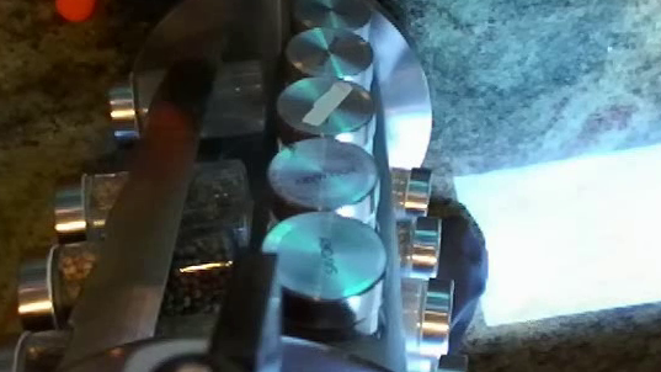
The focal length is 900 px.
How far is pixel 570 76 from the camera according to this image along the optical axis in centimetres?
59.5

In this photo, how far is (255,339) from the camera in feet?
0.426

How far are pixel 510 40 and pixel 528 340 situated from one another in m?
0.263

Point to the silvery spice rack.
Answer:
(158, 202)

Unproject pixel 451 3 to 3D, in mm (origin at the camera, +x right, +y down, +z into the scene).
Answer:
(76, -116, 569)

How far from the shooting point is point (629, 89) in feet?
1.971

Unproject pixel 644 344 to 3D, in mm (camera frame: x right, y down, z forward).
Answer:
(254, 128, 725)

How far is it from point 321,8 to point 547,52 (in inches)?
6.36

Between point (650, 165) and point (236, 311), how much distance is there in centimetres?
55.4

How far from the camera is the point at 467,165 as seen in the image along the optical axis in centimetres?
63.2

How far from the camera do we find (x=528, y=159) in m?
0.629

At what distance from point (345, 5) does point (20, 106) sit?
0.239m

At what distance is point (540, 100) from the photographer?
1.985 ft

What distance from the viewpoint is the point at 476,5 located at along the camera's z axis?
1.870 feet

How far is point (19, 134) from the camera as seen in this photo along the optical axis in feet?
2.045
